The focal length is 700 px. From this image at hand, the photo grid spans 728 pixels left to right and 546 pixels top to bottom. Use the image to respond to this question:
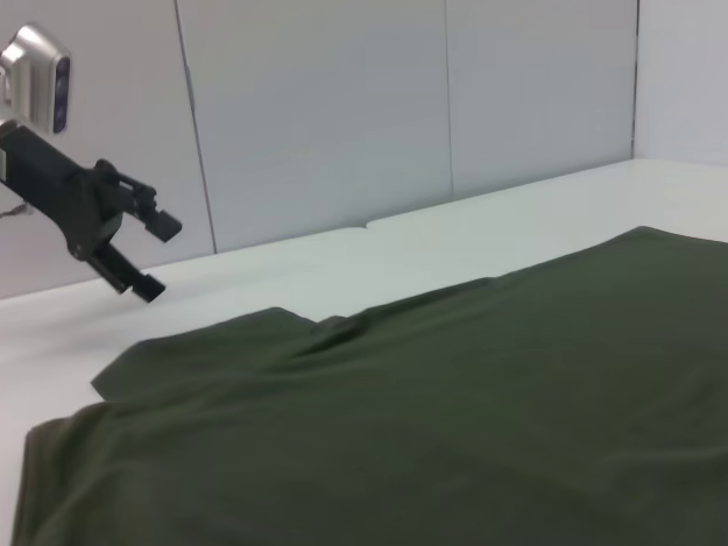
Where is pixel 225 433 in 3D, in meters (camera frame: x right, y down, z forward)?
(-0.089, 0.104, 0.457)

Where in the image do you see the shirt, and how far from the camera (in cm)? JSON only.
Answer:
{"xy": [459, 424], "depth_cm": 44.4}

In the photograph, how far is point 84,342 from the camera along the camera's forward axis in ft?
2.129

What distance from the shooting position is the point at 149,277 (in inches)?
28.48

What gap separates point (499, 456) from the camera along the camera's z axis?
405 millimetres

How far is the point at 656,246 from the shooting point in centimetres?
77.8

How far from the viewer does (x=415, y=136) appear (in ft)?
3.416

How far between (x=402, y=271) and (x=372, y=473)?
0.395 meters

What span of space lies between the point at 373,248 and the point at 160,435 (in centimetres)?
46.2

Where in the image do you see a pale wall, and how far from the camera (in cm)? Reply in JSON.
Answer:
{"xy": [344, 97], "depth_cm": 96.8}

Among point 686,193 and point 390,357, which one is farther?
point 686,193

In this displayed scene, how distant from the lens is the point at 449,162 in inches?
42.61

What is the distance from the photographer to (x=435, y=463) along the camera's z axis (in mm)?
404

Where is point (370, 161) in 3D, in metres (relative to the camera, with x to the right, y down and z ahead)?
(0.010, -0.161, 1.012)

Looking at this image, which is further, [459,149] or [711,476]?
[459,149]

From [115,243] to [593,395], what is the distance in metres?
0.602

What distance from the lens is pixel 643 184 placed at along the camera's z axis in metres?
1.082

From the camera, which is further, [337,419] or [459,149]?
[459,149]

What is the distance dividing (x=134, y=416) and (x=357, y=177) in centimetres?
58.9
